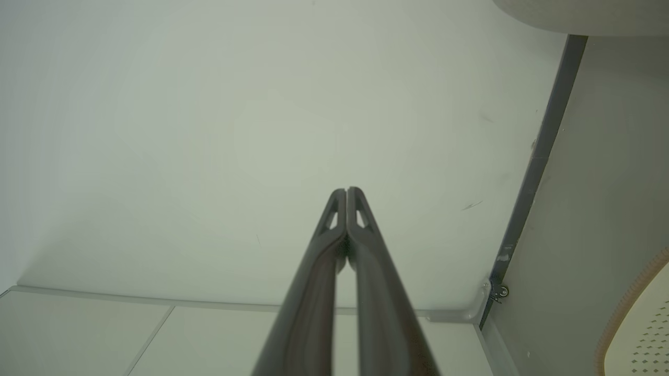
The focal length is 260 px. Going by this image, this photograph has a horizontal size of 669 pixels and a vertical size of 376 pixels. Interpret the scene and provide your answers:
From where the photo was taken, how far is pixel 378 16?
561 mm

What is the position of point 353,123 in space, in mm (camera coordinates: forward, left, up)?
(694, -50, 227)

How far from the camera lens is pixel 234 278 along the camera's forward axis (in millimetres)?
1011

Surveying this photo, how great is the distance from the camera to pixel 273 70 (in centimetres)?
62.9

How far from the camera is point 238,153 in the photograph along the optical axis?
2.455 feet

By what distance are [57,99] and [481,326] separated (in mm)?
1600

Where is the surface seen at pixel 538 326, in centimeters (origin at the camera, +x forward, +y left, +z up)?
(75.9, -61.9, -36.0)

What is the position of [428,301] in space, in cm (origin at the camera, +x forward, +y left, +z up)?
(106.1, -38.8, -38.8)

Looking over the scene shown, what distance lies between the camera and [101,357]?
2.826 ft

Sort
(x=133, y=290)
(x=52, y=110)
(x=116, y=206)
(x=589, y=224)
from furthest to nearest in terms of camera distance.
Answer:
(x=133, y=290), (x=116, y=206), (x=52, y=110), (x=589, y=224)

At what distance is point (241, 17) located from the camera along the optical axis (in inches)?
22.48

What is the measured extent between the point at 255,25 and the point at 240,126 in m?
0.244

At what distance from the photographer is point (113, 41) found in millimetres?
604

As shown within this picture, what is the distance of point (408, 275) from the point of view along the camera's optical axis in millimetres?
990

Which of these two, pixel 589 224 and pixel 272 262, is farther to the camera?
pixel 272 262

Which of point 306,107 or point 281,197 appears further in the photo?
point 281,197

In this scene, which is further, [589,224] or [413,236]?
[413,236]

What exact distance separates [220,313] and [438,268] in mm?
874

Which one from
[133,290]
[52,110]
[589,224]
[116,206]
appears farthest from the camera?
[133,290]

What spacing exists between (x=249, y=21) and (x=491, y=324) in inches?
50.72

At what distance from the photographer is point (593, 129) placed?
569mm

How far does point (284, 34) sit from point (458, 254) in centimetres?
86.0

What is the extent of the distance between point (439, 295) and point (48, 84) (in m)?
1.438
